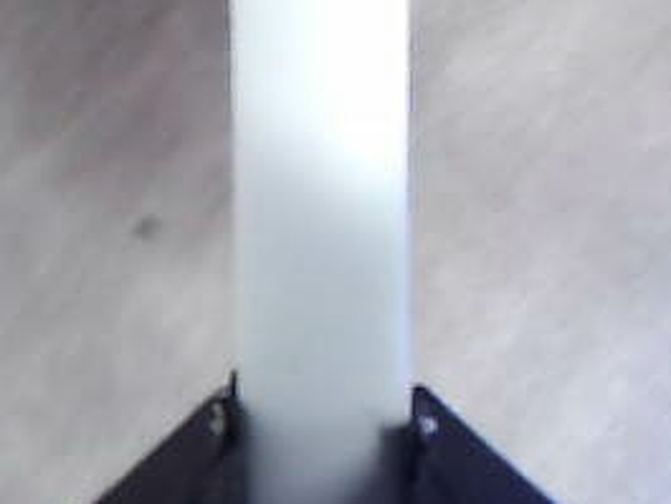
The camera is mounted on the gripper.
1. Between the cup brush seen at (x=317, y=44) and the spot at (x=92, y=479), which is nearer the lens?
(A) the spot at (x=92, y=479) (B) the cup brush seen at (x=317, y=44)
(B)
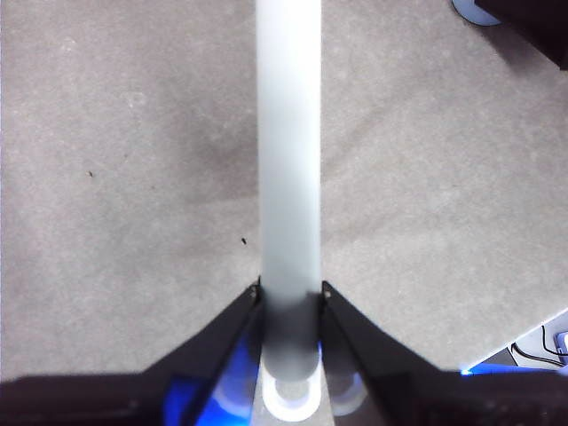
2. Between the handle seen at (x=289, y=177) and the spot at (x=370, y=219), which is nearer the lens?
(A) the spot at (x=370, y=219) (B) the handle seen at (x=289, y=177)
(B)
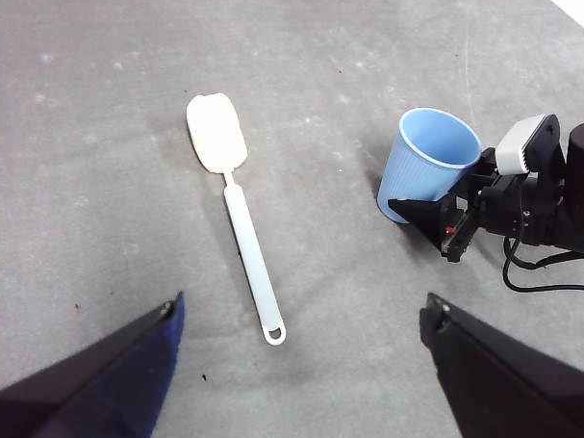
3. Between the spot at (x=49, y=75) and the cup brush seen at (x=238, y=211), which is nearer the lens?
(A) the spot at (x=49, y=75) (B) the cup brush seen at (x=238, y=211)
(B)
